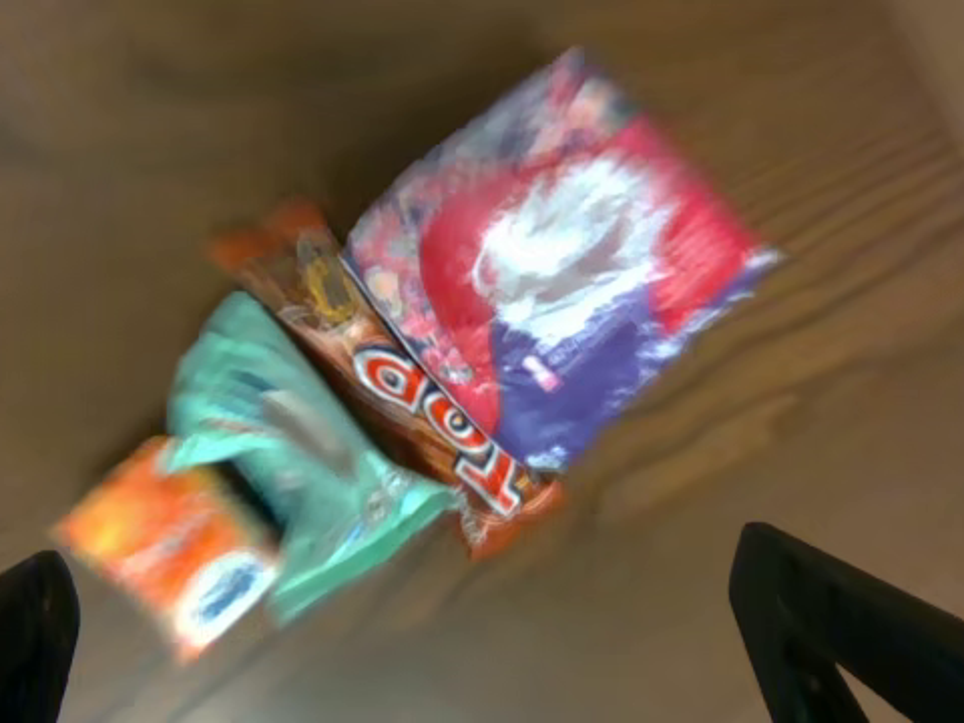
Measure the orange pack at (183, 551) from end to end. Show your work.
Real span ≈ 7.3 cm
Opposite edges: (109, 477), (244, 612)
Span in pixels = √((244 − 109)² + (612 − 477)²) = 191 px
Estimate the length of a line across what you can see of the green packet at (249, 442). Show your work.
Real span ≈ 10.9 cm
Opposite edges: (177, 372), (377, 565)
Span in pixels = √((377 − 177)² + (565 − 372)²) = 278 px
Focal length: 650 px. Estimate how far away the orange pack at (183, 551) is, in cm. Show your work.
Distance from the camera = focal length × real span ÷ span in pixels = 650 × 7.3 ÷ 191 = 24.8 cm
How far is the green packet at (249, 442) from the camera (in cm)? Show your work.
Distance from the camera = focal length × real span ÷ span in pixels = 650 × 10.9 ÷ 278 = 25.5 cm
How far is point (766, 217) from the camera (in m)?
0.325
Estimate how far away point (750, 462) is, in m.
0.310
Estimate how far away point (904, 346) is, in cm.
32.7
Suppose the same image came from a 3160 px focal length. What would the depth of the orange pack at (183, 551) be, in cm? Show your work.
Distance from the camera = focal length × real span ÷ span in pixels = 3160 × 7.3 ÷ 191 = 120.8 cm
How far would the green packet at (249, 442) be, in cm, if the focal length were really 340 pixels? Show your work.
Distance from the camera = focal length × real span ÷ span in pixels = 340 × 10.9 ÷ 278 = 13.3 cm
